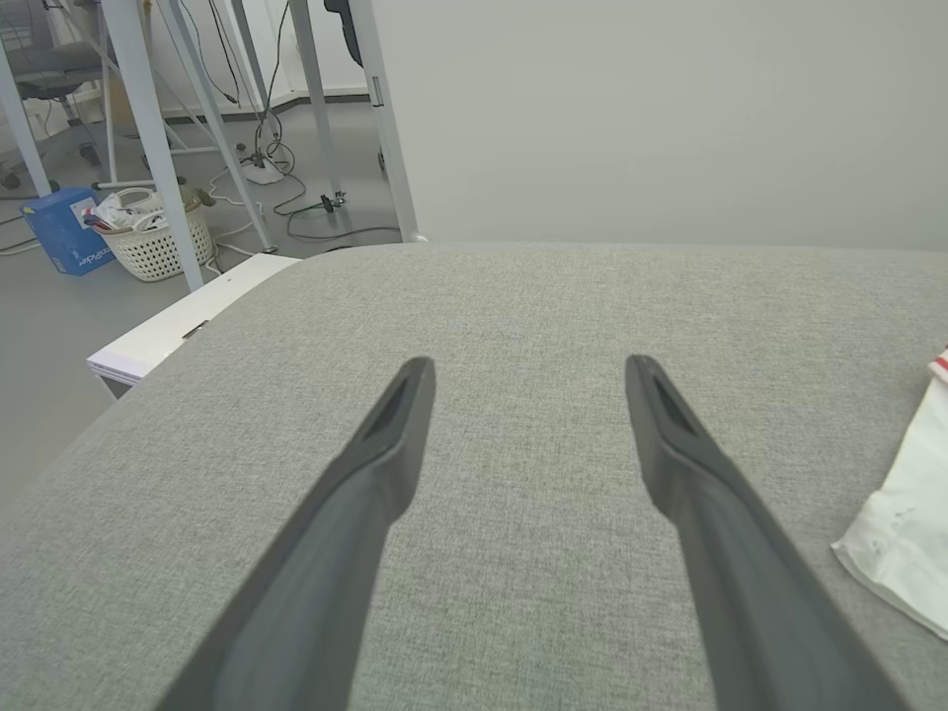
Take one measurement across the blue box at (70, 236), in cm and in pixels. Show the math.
True size ≈ 21.2 cm
Edges: (54, 193), (85, 273)
Size in the image = √((85 − 54)² + (273 − 193)²) = 86 px
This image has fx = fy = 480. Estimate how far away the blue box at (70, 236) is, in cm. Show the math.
Distance = focal length × true size ÷ size in the image = 480 × 21.2 ÷ 86 = 118.3 cm
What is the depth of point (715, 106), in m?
0.511
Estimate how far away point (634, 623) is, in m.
0.159
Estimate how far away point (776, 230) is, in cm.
57.5
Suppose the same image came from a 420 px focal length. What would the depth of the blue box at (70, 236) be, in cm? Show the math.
Distance = focal length × true size ÷ size in the image = 420 × 21.2 ÷ 86 = 103.5 cm
